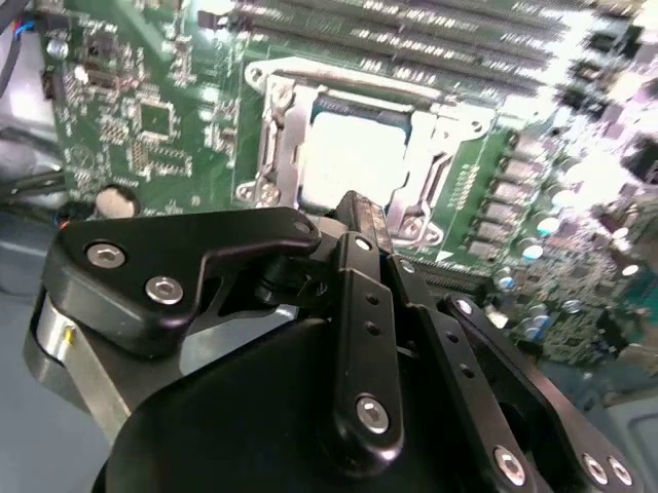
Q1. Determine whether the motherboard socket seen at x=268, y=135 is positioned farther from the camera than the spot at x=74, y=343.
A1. Yes

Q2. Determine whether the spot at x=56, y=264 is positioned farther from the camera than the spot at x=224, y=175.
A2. No

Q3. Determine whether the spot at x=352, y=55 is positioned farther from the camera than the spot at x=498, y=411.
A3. Yes

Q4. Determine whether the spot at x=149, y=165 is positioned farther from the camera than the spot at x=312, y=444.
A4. Yes

